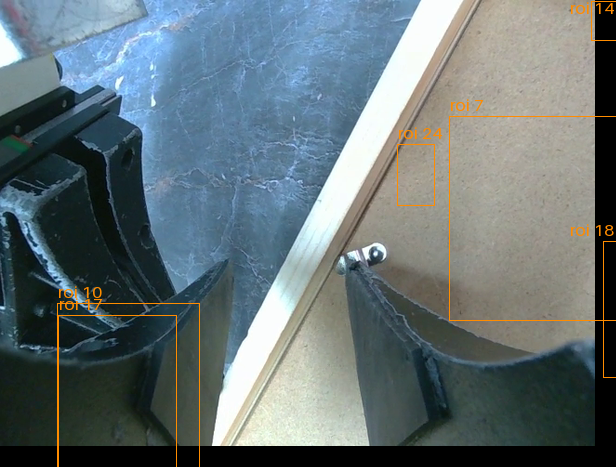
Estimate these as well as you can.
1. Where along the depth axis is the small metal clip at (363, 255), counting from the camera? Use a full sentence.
Along the camera's viewing axis, the small metal clip at (363, 255) is 15.6 cm out.
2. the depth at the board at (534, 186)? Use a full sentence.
From where the picture was taken, the board at (534, 186) is about 13.0 cm away.
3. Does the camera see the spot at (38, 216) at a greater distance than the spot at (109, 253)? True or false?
false
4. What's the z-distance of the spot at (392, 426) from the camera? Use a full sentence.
In this image, the depth of the spot at (392, 426) is roughly 8.1 cm.
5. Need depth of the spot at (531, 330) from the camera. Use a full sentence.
The spot at (531, 330) lies at roughly 12.7 cm from the camera.
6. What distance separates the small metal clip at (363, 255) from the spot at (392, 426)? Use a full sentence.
A straight line from the small metal clip at (363, 255) to the spot at (392, 426) would be 8.0 cm long.
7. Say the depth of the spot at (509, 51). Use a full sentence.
The spot at (509, 51) lies at roughly 13.7 cm from the camera.
